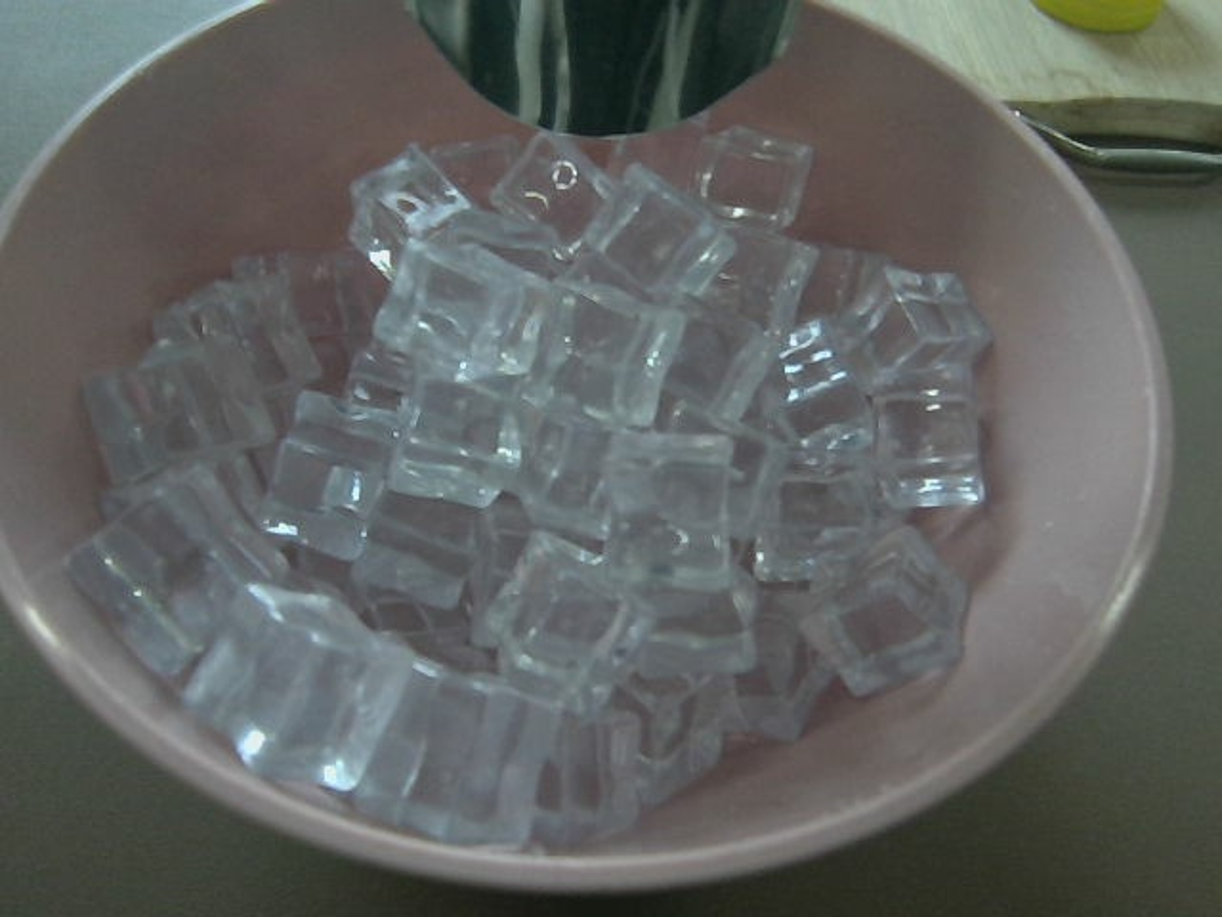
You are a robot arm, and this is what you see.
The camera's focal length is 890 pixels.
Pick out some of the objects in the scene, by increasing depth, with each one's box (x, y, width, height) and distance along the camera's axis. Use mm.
1. clear ice cube: [183, 583, 228, 208]; 130 mm
2. clear ice cube: [351, 661, 208, 185]; 138 mm
3. clear ice cube: [67, 466, 221, 212]; 141 mm
4. clear ice cube: [485, 531, 164, 183]; 156 mm
5. clear ice cube: [603, 432, 130, 160]; 157 mm
6. clear ice cube: [802, 525, 166, 170]; 166 mm
7. clear ice cube: [374, 241, 178, 139]; 166 mm
8. clear ice cube: [260, 392, 135, 168]; 171 mm
9. clear ice cube: [523, 283, 161, 143]; 172 mm
10. clear ice cube: [390, 374, 131, 132]; 173 mm
11. clear ice cube: [351, 491, 128, 117]; 176 mm
12. clear ice cube: [874, 369, 111, 139]; 188 mm
13. clear ice cube: [582, 164, 153, 132]; 191 mm
14. pink bowl: [0, 0, 1172, 890]; 192 mm
15. clear ice cube: [349, 143, 123, 136]; 197 mm
16. clear ice cube: [491, 132, 122, 124]; 203 mm
17. clear ice cube: [695, 126, 118, 103]; 222 mm
18. wooden cutting board: [821, 0, 401, 147]; 339 mm

